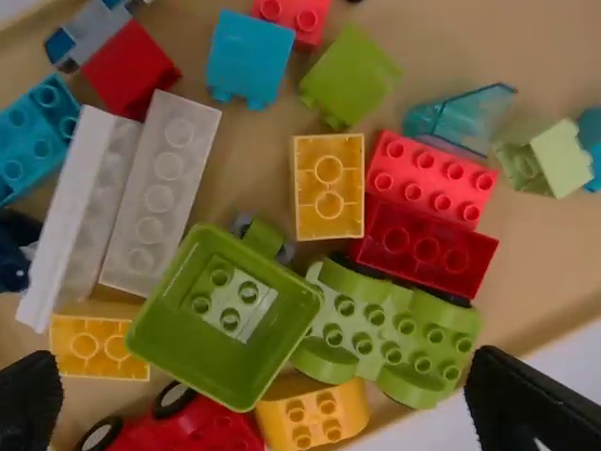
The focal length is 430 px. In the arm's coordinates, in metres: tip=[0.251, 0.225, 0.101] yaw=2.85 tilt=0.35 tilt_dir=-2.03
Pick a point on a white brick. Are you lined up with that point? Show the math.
White brick: pixel (162, 194)
Going straight down, the gripper lands at: (251, 275)
Gap right in the picture ≈ -0.042 m
Gap up in the picture ≈ 0.034 m
Picture right, in the arm's axes = (cos(yaw), sin(yaw)) = (cos(2.85), sin(2.85)) = (-0.958, 0.287)
Picture up, in the arm's axes = (-sin(yaw), cos(yaw)) = (-0.287, -0.958)
Move = gap right * picture right + gap up * picture up = -0.042 * (-0.958, 0.287) + 0.034 * (-0.287, -0.958) = (0.030, -0.045) m
Target = tip + move = (0.251, 0.225) + (0.030, -0.045) = (0.281, 0.180) m
Distance to move = sqrt(0.030^2 + (-0.045)^2) = 0.054 m
Lined up (within 0.02 m)? 0.054 >= 0.02, so no
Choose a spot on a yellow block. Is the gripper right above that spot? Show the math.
Yellow block: pixel (329, 187)
Going straight down, the gripper lands at: (251, 275)
Gap right in the picture ≈ 0.037 m
Gap up in the picture ≈ 0.038 m
Picture right, in the arm's axes = (cos(yaw), sin(yaw)) = (cos(2.85), sin(2.85)) = (-0.958, 0.287)
Picture up, in the arm's axes = (-sin(yaw), cos(yaw)) = (-0.287, -0.958)
Move = gap right * picture right + gap up * picture up = 0.037 * (-0.958, 0.287) + 0.038 * (-0.287, -0.958) = (-0.046, -0.026) m
Target = tip + move = (0.251, 0.225) + (-0.046, -0.026) = (0.205, 0.199) m
Distance to move = sqrt((-0.046)^2 + (-0.026)^2) = 0.053 m
Lined up (within 0.02 m)? 0.053 >= 0.02, so no
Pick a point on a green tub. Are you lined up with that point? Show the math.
Green tub: pixel (179, 334)
Going straight down, the gripper lands at: (251, 275)
Gap right in the picture ≈ -0.031 m
Gap up in the picture ≈ -0.025 m
Picture right, in the arm's axes = (cos(yaw), sin(yaw)) = (cos(2.85), sin(2.85)) = (-0.958, 0.287)
Picture up, in the arm's axes = (-sin(yaw), cos(yaw)) = (-0.287, -0.958)
Move = gap right * picture right + gap up * picture up = -0.031 * (-0.958, 0.287) + (-0.025) * (-0.287, -0.958) = (0.037, 0.015) m
Target = tip + move = (0.251, 0.225) + (0.037, 0.015) = (0.288, 0.240) m
Distance to move = sqrt(0.037^2 + 0.015^2) = 0.040 m
Lined up (within 0.02 m)? 0.040 >= 0.02, so no
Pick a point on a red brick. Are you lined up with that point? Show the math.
Red brick: pixel (430, 177)
Going straight down, the gripper lands at: (251, 275)
Gap right in the picture ≈ 0.089 m
Gap up in the picture ≈ 0.042 m
Picture right, in the arm's axes = (cos(yaw), sin(yaw)) = (cos(2.85), sin(2.85)) = (-0.958, 0.287)
Picture up, in the arm's axes = (-sin(yaw), cos(yaw)) = (-0.287, -0.958)
Move = gap right * picture right + gap up * picture up = 0.089 * (-0.958, 0.287) + 0.042 * (-0.287, -0.958) = (-0.097, -0.015) m
Target = tip + move = (0.251, 0.225) + (-0.097, -0.015) = (0.154, 0.210) m
Distance to move = sqrt((-0.097)^2 + (-0.015)^2) = 0.098 m
Lined up (within 0.02 m)? 0.098 >= 0.02, so no
